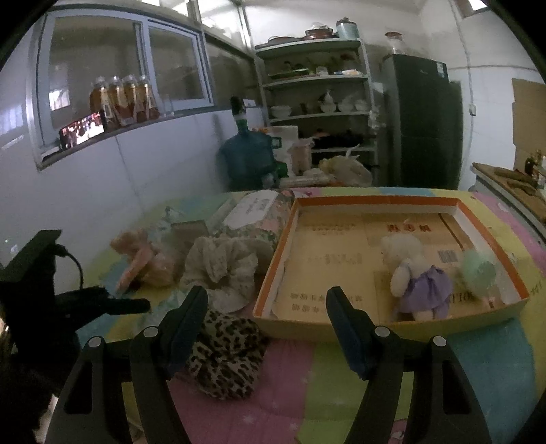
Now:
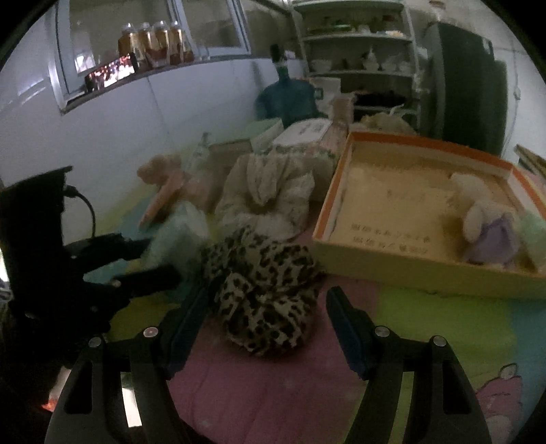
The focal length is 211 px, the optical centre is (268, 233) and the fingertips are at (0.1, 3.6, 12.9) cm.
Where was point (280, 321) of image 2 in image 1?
[234, 375]
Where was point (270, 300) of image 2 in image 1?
[225, 361]
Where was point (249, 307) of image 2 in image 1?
[211, 366]
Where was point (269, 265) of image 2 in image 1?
[222, 336]
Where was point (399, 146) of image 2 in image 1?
[342, 206]
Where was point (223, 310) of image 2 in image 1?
[191, 368]
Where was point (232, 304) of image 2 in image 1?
[197, 364]
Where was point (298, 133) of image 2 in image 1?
[245, 211]
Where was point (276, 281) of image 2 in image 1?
[229, 347]
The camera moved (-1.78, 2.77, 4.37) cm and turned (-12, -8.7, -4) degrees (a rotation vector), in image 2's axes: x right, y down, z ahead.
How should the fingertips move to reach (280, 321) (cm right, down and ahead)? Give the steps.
Match in image 1: (234, 375)
Lens distortion: too large to triangulate
Estimated depth: about 11.3 cm
Right of the camera: about 0.7 cm
Down from the camera: about 5.0 cm
Offset = (right, down, depth) - fingertips = (0.7, 5.0, 11.3) - (0.1, 3.6, 12.9) = (0.6, 1.4, -1.6) cm
If I closed now, would that point be between the fingertips? yes
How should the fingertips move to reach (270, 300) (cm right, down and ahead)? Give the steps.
Match in image 1: (225, 361)
Lens distortion: too large to triangulate
Estimated depth: about 12.2 cm
Right of the camera = (x - centre x) * depth / focal length = (270 - 268) * 12.2 / 211 = 0.1 cm
Down from the camera = (y - centre y) * depth / focal length = (300 - 233) * 12.2 / 211 = 3.9 cm
Offset = (right, down, depth) - fingertips = (0.1, 3.9, 12.2) - (0.1, 3.6, 12.9) = (0.0, 0.3, -0.7) cm
If I closed now, would that point be between the fingertips? yes
